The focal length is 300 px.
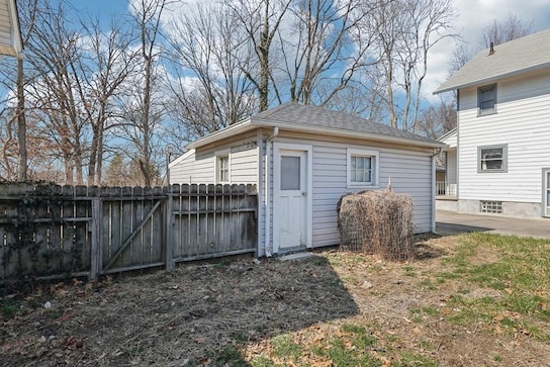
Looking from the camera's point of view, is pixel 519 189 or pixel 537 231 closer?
pixel 537 231

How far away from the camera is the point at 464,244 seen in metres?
7.31

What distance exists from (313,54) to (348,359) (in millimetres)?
18808

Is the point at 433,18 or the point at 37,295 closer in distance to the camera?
the point at 37,295

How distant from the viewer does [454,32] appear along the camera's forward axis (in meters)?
20.2

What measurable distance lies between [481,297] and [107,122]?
15511 mm

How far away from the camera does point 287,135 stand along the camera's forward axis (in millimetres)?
6349

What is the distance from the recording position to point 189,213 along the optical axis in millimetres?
5452

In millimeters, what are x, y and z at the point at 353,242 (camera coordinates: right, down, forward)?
(1722, 1287, 6562)

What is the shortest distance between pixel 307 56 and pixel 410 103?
9187 millimetres

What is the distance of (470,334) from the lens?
9.89ft

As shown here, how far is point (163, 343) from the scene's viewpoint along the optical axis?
2885 mm

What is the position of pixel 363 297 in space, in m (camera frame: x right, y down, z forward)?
(1.20, 1.55, 4.04)

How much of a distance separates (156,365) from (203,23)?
19077mm

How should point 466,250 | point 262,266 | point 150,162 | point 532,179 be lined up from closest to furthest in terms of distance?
point 262,266, point 466,250, point 532,179, point 150,162

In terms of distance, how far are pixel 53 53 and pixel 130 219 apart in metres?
12.4

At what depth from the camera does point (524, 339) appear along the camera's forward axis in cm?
289

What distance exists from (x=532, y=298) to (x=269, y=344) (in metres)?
3.55

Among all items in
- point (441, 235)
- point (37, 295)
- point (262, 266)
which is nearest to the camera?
point (37, 295)

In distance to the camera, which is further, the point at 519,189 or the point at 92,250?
the point at 519,189

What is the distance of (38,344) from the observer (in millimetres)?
2857

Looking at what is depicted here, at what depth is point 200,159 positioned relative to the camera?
31.4ft

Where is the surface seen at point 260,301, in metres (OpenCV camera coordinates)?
(-0.19, 1.53, 3.91)
